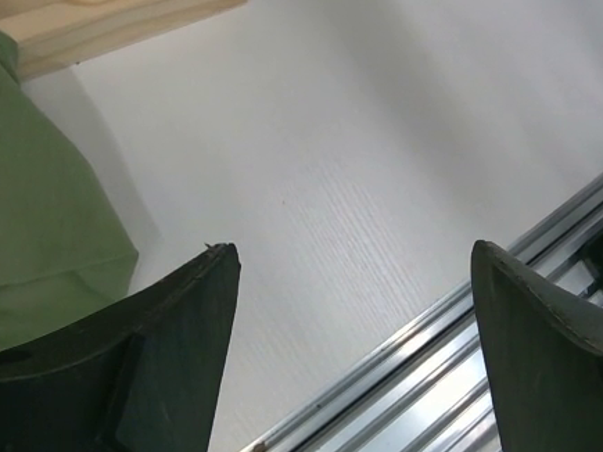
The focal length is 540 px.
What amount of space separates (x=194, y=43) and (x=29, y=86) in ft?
0.375

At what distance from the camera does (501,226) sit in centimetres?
43.8

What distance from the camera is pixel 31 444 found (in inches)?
2.46

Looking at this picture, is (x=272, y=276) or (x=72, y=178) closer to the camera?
(x=72, y=178)

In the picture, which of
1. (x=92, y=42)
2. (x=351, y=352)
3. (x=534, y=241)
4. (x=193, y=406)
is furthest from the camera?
(x=534, y=241)

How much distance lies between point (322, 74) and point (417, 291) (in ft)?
0.607

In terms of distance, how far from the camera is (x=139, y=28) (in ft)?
1.229

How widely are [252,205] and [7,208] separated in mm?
153

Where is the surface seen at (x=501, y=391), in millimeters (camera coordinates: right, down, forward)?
(45, 37, 120)

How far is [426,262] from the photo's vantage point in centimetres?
41.8

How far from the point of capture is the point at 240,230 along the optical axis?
0.389 meters

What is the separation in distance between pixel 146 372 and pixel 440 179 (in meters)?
0.372

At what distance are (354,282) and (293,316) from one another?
2.03 inches

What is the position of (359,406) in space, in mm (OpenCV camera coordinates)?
(42, 127, 390)

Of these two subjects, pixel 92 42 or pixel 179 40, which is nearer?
pixel 92 42

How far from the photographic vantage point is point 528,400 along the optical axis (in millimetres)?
100

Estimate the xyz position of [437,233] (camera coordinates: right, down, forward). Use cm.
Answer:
(10.8, 0.6, 42.4)

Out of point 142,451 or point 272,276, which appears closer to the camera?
point 142,451

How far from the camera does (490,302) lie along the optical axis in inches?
5.05

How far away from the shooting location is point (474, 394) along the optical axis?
0.410 metres

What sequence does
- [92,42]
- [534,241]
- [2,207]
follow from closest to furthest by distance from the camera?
[2,207]
[92,42]
[534,241]

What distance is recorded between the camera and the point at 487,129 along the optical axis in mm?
449

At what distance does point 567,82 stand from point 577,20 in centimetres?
7.1
